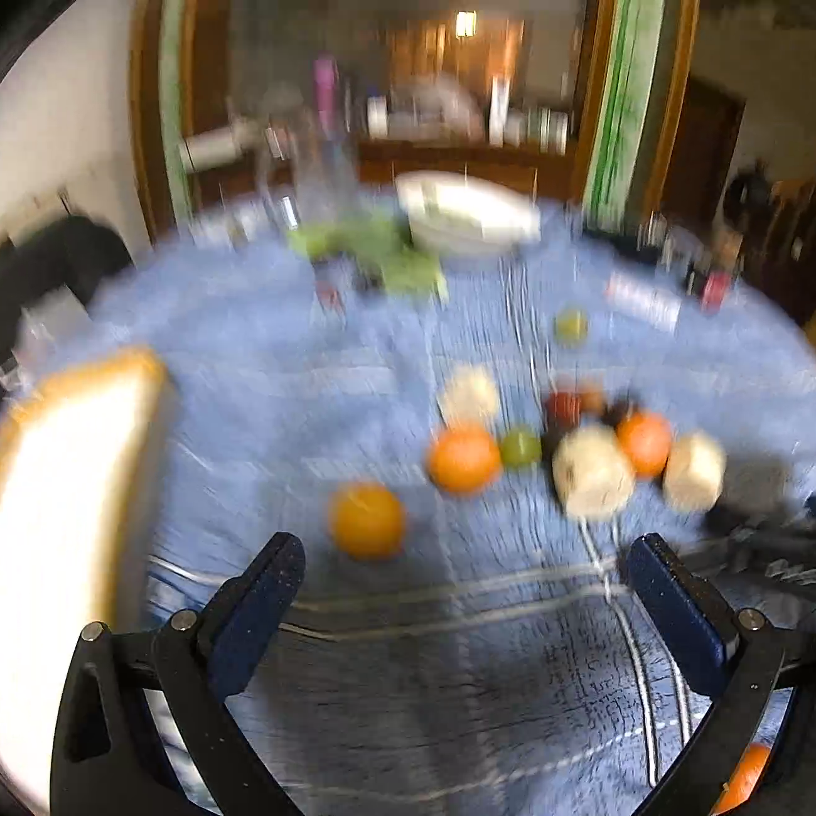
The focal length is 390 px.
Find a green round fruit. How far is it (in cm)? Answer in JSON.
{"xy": [519, 445], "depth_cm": 19.1}
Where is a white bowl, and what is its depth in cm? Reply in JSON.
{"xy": [460, 208], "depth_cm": 39.1}
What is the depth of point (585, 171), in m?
0.906
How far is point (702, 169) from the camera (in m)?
3.152
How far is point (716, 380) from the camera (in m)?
0.281
